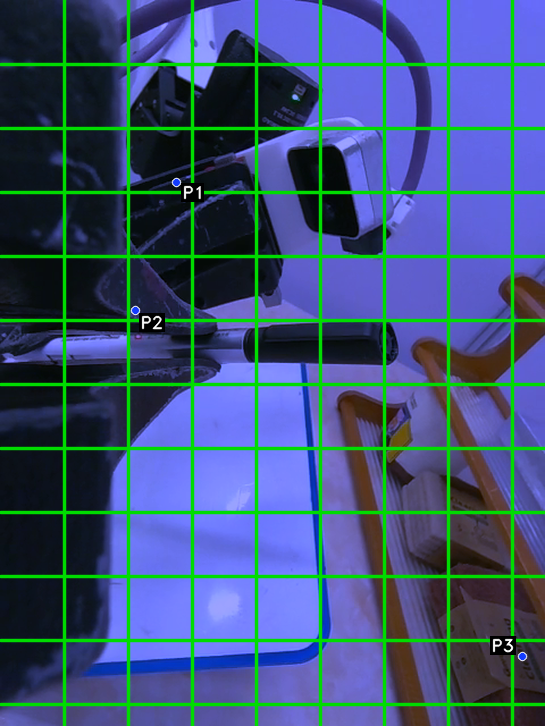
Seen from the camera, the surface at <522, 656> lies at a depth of 16.2 inches.
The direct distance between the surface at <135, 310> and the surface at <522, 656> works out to 20.0 inches.
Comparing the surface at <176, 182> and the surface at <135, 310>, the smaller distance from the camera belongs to the surface at <135, 310>.
